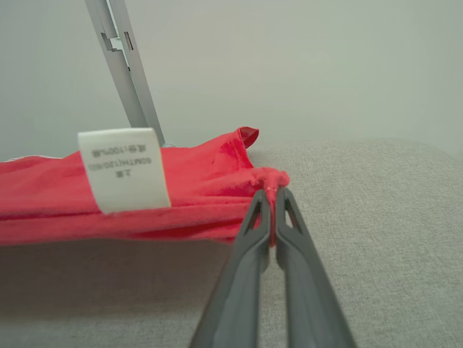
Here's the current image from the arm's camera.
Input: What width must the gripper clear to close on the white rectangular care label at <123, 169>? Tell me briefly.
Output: 2.7 cm
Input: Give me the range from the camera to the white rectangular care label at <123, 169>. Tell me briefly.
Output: Close to 9.3 cm.
